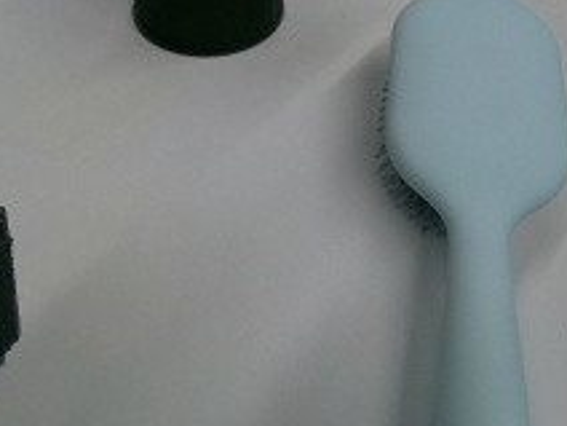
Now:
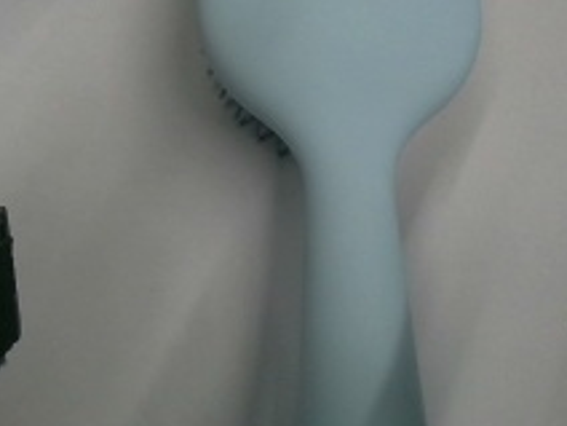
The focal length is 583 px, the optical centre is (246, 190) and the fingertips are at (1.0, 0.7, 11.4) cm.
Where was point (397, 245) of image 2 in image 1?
[510, 288]
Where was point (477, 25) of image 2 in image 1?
out of view
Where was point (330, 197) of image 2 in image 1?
[468, 247]
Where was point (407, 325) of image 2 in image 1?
[518, 342]
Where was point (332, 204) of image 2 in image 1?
[470, 252]
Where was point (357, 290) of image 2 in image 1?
[484, 310]
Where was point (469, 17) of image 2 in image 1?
[565, 147]
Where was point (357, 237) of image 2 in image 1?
[485, 275]
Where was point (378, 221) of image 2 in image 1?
[499, 267]
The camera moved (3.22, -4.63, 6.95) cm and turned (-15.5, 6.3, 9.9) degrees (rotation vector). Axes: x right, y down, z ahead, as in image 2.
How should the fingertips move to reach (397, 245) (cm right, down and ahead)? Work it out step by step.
Same point in image 1: (510, 288)
Lens distortion: small
With the camera's turn undone = (510, 288) rotated by (15.5, -6.3, -9.9) degrees = (435, 89)
Disparity in y = 89 - 245 = -156 px
Pixels from centre = 89 - 190 = -101 px
Depth = (focal length * move down - pixels from centre * move ahead) / disparity = (583 * (-4.63) - (-101) * 6.95) / (-156) = (-2699.29 - (-701.95)) / (-156) = -1997.34 / (-156) = 12.8 cm
Right of the camera = (x - centre x) * depth / focal length = (397 - 246) * 12.8 / 583 = 3.3 cm
Down from the camera = (y - centre y) * depth / focal length = (245 - 190) * 12.8 / 583 = 1.2 cm
From the fingertips = (right, down, depth) - fingertips = (3.3, 1.2, 12.8) - (1.0, 0.7, 11.4) = (2.3, 0.5, 1.4) cm
Between the fingers? maybe
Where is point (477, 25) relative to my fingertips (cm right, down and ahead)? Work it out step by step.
Same point in image 1: out of view, so can't triangulate
Estimated depth ~ 14.2 cm
Right of the camera = (x - centre x) * depth / focal length = (477 - 246) * 14.2 / 583 = 5.6 cm
Down from the camera = (y - centre y) * depth / focal length = (25 - 190) * 14.2 / 583 = -4.0 cm
From the fingertips = (right, down, depth) - fingertips = (5.6, -4.0, 14.2) - (1.0, 0.7, 11.4) = (4.6, -4.7, 2.8) cm
Between the fingers? no
